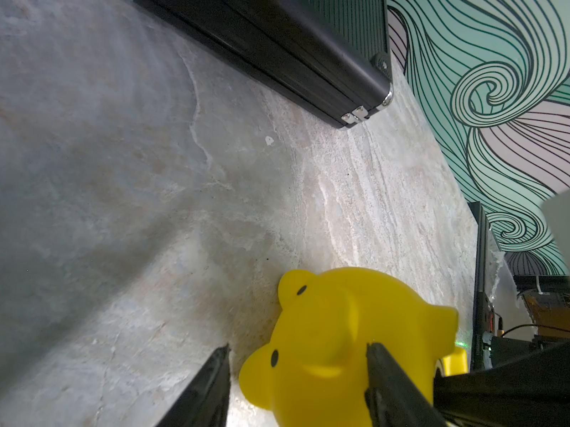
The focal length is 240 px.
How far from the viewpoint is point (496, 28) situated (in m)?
0.358

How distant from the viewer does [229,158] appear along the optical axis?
17.6 centimetres

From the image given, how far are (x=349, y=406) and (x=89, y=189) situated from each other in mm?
157

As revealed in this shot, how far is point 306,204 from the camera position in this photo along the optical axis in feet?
0.701

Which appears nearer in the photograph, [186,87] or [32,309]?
[32,309]

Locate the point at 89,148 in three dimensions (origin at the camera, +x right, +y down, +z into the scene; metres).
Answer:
(-0.101, -0.031, 0.130)

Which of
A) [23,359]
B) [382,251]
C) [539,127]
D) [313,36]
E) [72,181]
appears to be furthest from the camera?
[539,127]

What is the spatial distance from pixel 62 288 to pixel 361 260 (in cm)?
22.4

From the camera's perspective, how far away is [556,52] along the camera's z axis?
34.2 cm

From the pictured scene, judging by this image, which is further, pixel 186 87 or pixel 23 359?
pixel 186 87

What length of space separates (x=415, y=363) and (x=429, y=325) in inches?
0.76

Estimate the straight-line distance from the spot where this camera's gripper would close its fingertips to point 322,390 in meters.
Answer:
0.027

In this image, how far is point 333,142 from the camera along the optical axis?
25.3 cm

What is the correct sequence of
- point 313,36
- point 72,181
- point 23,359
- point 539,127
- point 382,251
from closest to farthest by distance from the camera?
1. point 23,359
2. point 72,181
3. point 313,36
4. point 382,251
5. point 539,127

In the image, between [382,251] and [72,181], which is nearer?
[72,181]

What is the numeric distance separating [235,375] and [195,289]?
2.26 inches

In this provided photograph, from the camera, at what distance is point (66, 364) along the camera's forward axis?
0.111 meters

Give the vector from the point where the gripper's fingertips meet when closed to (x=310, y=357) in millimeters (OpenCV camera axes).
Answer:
(7, 11, 16)

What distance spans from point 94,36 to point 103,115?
44mm

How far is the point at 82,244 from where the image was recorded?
0.122 meters

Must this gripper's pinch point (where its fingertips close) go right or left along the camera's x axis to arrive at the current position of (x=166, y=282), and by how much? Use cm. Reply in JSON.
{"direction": "left", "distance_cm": 7.2}

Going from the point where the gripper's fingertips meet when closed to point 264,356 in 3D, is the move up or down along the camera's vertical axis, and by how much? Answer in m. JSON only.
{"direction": "down", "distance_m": 0.025}

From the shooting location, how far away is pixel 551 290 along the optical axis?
613mm

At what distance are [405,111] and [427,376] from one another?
1.233 ft

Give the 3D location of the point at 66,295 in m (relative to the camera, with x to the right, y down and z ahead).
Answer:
(-0.100, 0.035, 0.115)

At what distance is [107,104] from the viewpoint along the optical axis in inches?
5.46

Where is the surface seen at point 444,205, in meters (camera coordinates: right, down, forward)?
(0.286, -0.013, 0.413)
